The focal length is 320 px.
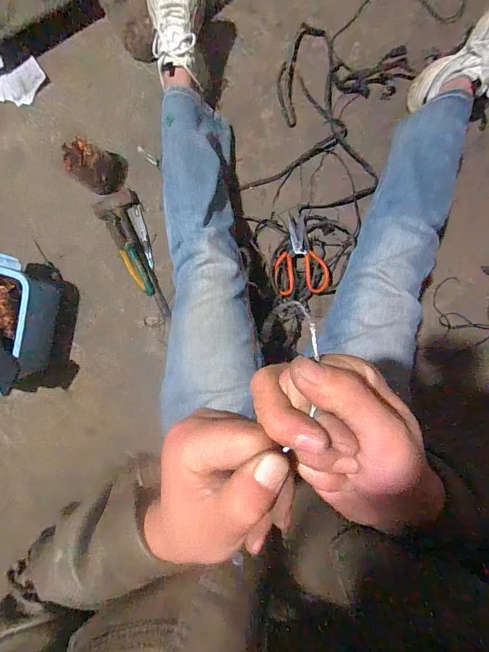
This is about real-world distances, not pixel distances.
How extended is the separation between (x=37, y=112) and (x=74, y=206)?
0.753ft

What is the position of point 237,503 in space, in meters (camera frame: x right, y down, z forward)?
(-0.003, 0.079, 0.143)

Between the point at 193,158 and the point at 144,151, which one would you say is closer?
the point at 193,158

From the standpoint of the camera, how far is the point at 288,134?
73.6 cm

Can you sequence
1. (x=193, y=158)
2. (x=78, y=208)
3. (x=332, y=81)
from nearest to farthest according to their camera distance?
(x=193, y=158) → (x=332, y=81) → (x=78, y=208)

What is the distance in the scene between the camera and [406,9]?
2.170ft

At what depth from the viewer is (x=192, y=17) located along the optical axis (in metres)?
0.584

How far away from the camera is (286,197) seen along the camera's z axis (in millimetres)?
748

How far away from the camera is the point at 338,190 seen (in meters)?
0.740

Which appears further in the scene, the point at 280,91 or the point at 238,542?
the point at 280,91

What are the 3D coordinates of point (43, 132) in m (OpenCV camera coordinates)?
(-0.477, -0.460, 0.767)

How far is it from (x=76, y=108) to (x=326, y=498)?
0.952 m

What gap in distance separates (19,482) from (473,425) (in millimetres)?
1221

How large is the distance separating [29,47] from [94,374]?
77.0cm

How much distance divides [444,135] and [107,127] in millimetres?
726

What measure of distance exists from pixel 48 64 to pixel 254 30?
476 mm

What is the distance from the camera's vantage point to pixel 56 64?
2.423ft

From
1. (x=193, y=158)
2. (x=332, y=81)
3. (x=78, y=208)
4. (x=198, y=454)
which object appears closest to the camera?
(x=198, y=454)

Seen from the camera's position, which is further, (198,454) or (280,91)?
(280,91)

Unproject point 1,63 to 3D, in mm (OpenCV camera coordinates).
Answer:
(-551, -595, 732)

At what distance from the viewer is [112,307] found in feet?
2.697

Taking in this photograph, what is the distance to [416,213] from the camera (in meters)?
0.546

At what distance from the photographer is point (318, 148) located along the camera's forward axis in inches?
28.33
